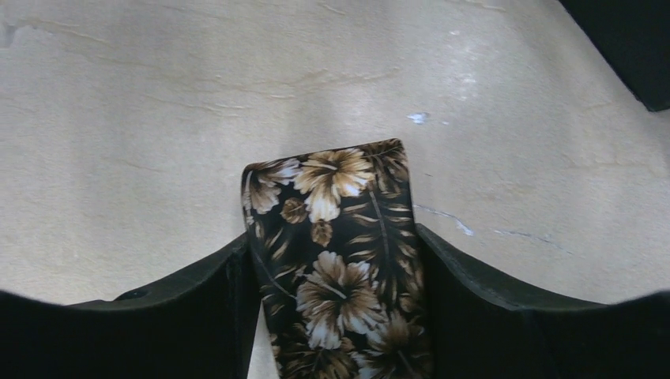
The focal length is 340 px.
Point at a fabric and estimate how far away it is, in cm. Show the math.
Position in the image: (329, 216)
Edges: (259, 280), (417, 257)
Size in pixels = sqrt((417 - 259)^2 + (280 - 257)^2) = 160 px
Physical size ≈ 5.1 cm
Depth = focal length * physical size / size in pixels = 340 * 5.1 / 160 = 10.8 cm
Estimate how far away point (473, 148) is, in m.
0.154
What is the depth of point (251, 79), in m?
0.157
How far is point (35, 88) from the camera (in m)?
0.160
